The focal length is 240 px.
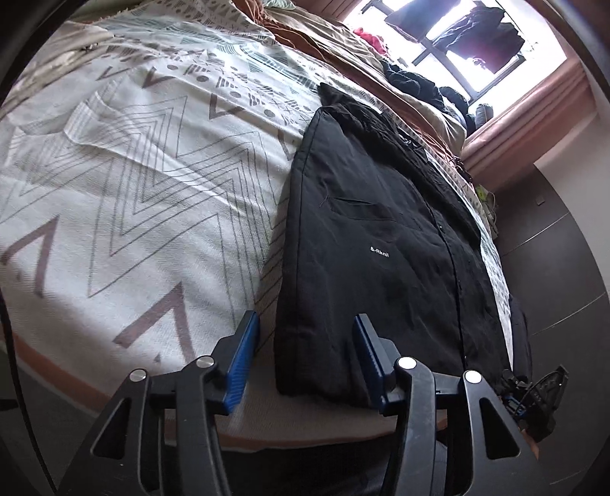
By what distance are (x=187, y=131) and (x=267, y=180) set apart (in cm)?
7.5

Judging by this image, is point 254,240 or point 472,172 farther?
point 472,172

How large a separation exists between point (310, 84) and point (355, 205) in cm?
37.8

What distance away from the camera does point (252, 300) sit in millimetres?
114

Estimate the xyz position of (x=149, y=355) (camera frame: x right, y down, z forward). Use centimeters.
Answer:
(-6.0, 3.8, 7.2)

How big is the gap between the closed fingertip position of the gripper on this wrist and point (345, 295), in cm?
2.8

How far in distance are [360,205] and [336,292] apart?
4.08 inches

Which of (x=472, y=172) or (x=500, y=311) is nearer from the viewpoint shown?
(x=500, y=311)

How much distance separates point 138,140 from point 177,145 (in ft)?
0.095

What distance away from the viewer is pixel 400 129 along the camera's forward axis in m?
0.560

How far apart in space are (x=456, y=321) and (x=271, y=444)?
223 millimetres

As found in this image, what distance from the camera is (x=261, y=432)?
0.083 m

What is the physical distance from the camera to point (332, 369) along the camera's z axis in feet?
0.292

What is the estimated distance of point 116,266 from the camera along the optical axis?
8.0 centimetres

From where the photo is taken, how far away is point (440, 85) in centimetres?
158.9

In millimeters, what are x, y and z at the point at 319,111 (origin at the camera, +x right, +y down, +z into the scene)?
(22, -201, 274)

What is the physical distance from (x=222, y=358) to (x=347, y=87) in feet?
2.373

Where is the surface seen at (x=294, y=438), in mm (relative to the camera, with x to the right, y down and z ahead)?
(-4, 86, 89)

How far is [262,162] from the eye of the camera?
0.172 metres

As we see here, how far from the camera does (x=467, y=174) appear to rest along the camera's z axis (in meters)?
0.883

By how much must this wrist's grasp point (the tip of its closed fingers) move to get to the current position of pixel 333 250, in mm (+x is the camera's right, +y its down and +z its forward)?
(19, -39, 11)

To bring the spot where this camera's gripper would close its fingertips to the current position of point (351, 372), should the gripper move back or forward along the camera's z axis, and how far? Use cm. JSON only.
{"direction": "back", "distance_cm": 3.3}

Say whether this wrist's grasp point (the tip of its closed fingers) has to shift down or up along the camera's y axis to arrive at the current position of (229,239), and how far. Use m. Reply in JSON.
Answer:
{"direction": "up", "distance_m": 0.045}

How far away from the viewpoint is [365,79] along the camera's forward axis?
0.664m

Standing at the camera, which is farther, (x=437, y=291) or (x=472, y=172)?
(x=472, y=172)

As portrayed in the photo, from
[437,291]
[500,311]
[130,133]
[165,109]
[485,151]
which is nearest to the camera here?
[130,133]

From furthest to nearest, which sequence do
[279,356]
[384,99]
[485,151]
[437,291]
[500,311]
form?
[485,151]
[384,99]
[500,311]
[437,291]
[279,356]
